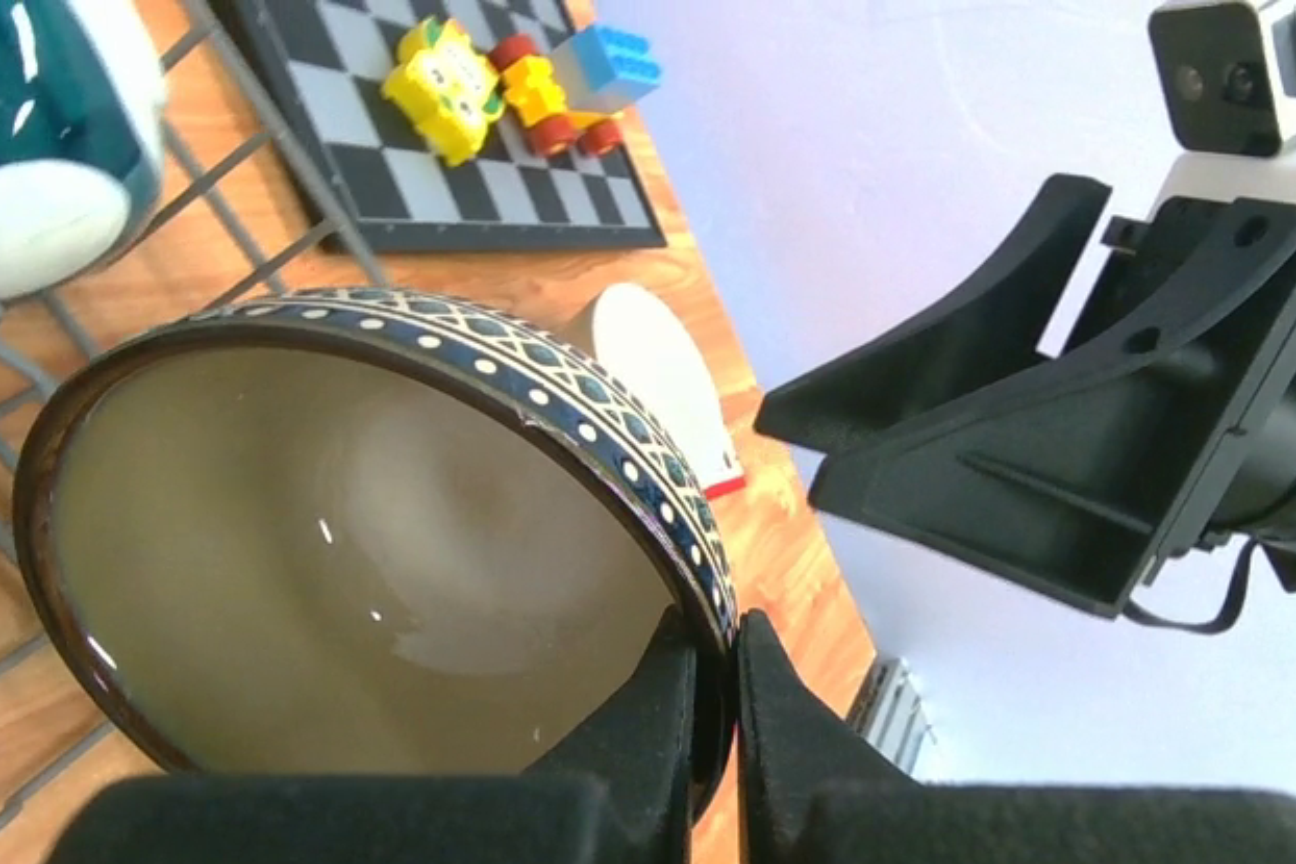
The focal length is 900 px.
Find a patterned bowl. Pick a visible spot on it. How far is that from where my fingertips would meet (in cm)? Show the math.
Where the fingertips would meet: pixel (717, 621), depth ~ 14.9 cm
Patterned bowl: pixel (365, 531), depth ~ 17.0 cm
Forward = object depth - fingertip depth = 17.0 - 14.9 = 2.1 cm
Right of the fingertips ~ -6.7 cm
Down from the fingertips ~ -1.4 cm
Straight-line distance = sqrt(forward**2 + right**2 + down**2) = sqrt(2.1**2 + (-6.7)**2 + (-1.4)**2) = 7.2 cm
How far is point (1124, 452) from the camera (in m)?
0.215
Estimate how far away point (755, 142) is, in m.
0.757
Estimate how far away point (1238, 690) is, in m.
0.766
